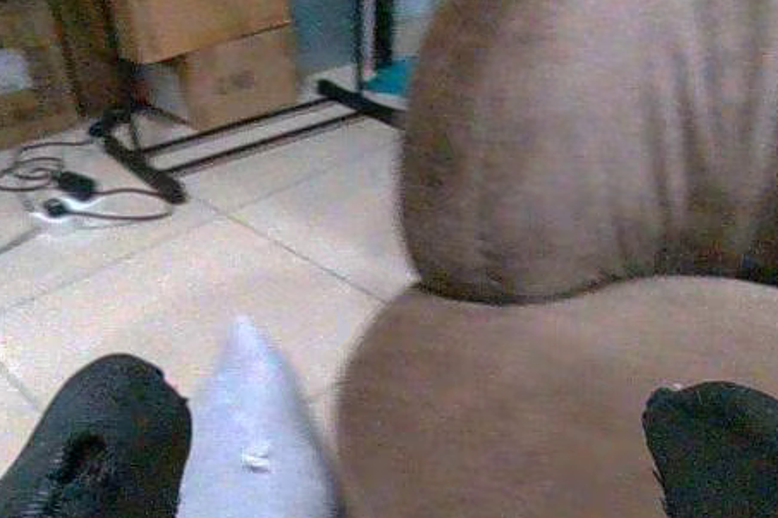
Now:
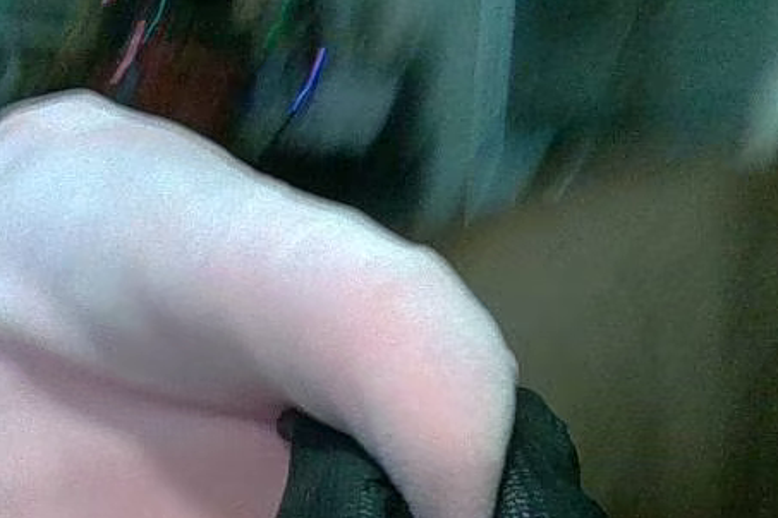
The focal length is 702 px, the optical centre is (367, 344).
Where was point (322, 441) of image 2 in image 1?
on the gripper
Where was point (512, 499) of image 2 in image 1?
on the gripper
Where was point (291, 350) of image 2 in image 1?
out of view
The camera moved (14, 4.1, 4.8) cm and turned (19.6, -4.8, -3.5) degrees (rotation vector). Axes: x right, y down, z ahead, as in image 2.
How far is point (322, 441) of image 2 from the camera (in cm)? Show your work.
In image 1: it moves with the camera, so can't triangulate
Depth ≈ 7.6 cm
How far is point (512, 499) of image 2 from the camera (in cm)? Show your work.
In image 1: it moves with the camera, so can't triangulate
Depth ≈ 6.4 cm
